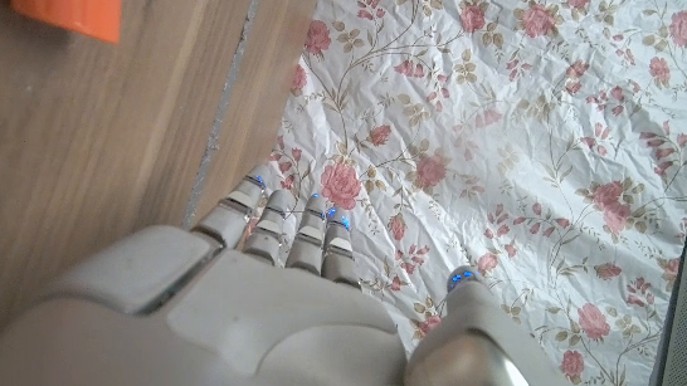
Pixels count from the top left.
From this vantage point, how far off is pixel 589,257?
About 22.3 in.
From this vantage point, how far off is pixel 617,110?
About 22.3 in.
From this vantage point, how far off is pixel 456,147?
About 21.4 in.
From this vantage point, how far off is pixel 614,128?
About 22.4 in.
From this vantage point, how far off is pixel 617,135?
About 22.4 in.
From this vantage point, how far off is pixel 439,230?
About 21.4 in.
